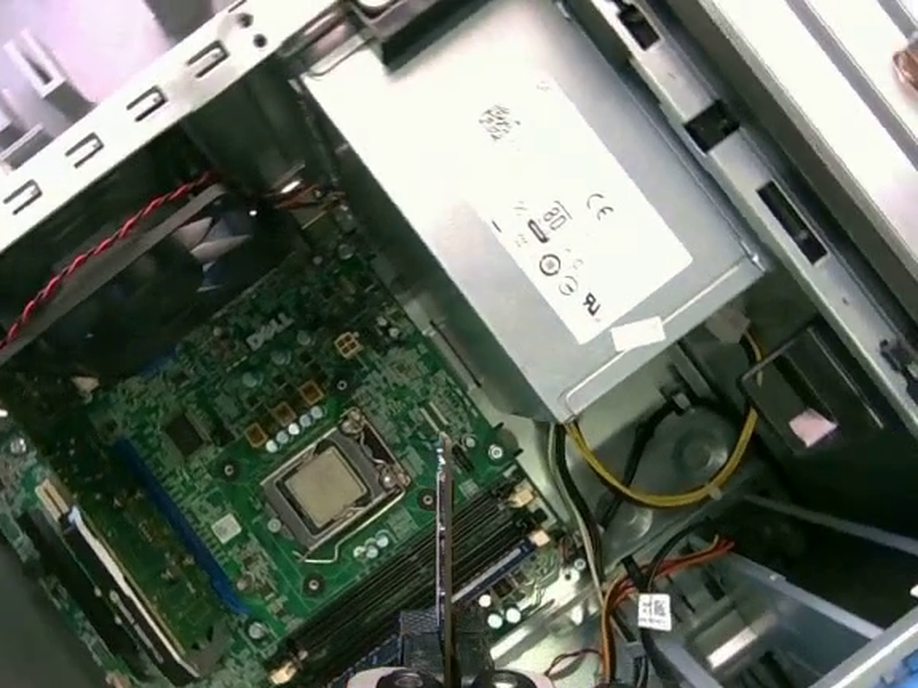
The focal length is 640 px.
**What depth does the camera see the green motherboard @ (217, 466) at (cm)? Return JSON.**
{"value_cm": 33.5}

**Do you know how wide the CPU socket @ (345, 479) is (cm)? Return JSON.**
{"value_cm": 6.5}

**the depth at the blue strip @ (125, 450) (cm)? Return JSON.**
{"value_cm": 32.8}

